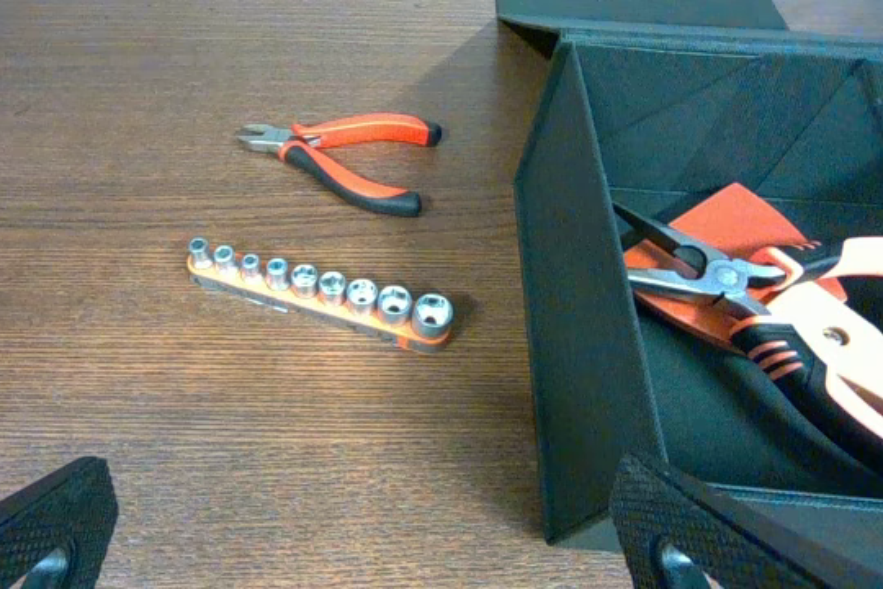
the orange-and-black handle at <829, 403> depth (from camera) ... 7.8 in.
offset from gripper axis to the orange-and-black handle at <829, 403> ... 6.9 in to the right, then 2.0 in down.
